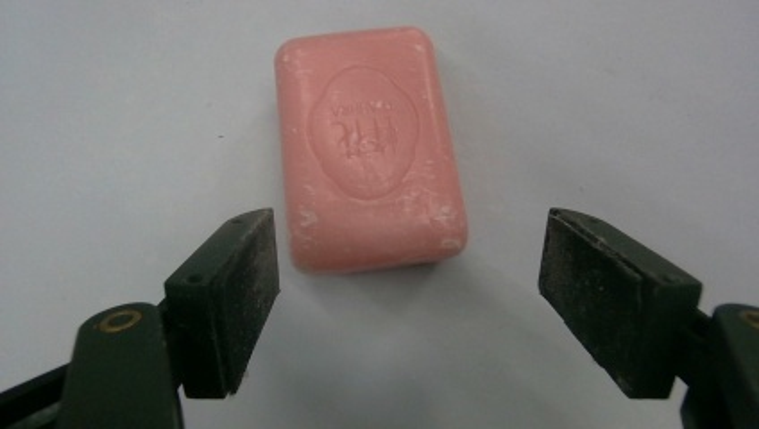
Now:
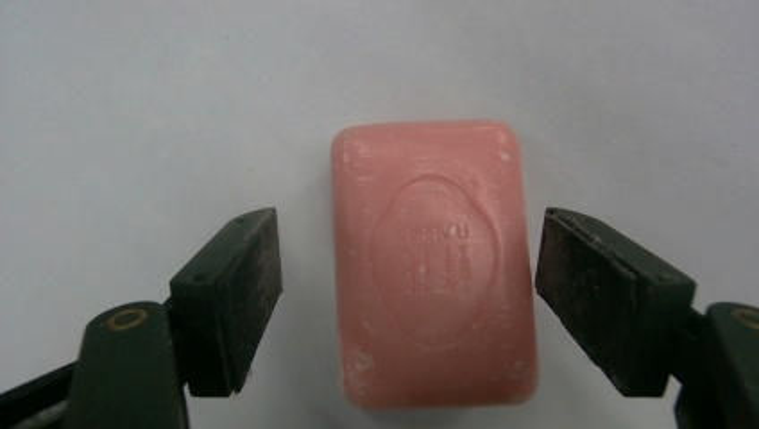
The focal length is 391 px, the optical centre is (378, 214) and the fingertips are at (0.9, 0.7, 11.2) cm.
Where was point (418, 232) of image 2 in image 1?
[349, 108]
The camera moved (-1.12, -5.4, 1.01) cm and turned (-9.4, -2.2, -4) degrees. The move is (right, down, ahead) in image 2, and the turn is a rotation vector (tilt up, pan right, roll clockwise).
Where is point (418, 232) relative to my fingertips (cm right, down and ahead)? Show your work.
Same point in image 1: (349, 108)
Lens distortion: small
With the camera's turn undone = (349, 108) rotated by (9.4, 2.2, 4) degrees = (373, 34)
Disparity in y = 34 - 232 = -198 px
Pixels from centre = 34 - 214 = -180 px
Depth = (focal length * move down - pixels from centre * move ahead) / disparity = (391 * (-5.4) - (-180) * 1.01) / (-198) = (-2111.4 - (-181.8)) / (-198) = -1929.6 / (-198) = 9.7 cm
Right of the camera = (x - centre x) * depth / focal length = (418 - 378) * 9.7 / 391 = 1.0 cm
Down from the camera = (y - centre y) * depth / focal length = (232 - 214) * 9.7 / 391 = 0.4 cm
Offset = (right, down, depth) - fingertips = (1.0, 0.4, 9.7) - (0.9, 0.7, 11.2) = (0.1, -0.3, -1.5) cm
Between the fingers? yes
